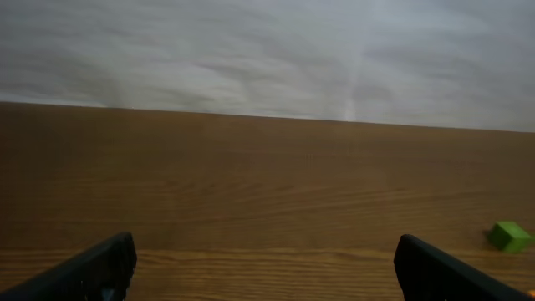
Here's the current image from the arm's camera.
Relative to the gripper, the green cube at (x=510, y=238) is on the right.
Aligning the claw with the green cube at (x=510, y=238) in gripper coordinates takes 0.295 m to the right and 0.171 m down.
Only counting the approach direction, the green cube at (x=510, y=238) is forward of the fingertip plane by 0.197 m.
